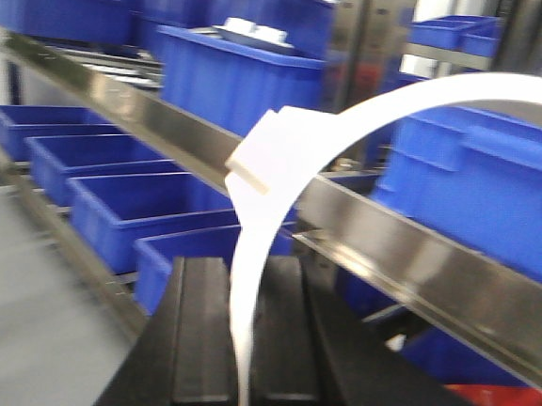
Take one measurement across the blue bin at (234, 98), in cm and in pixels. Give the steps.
Actual size ≈ 15.2 cm
Edge pixels: (227, 128), (246, 47)
Apparent size = √((246 - 227)² + (128 - 47)²) = 83 px
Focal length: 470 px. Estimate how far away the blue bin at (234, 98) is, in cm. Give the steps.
Depth = focal length · actual size / apparent size = 470 · 15.2 / 83 = 86.1 cm
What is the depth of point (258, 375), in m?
0.076
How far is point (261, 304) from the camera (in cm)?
9.4
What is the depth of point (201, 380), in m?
0.074
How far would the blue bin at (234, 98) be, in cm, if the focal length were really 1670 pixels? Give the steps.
Depth = focal length · actual size / apparent size = 1670 · 15.2 / 83 = 305.8 cm
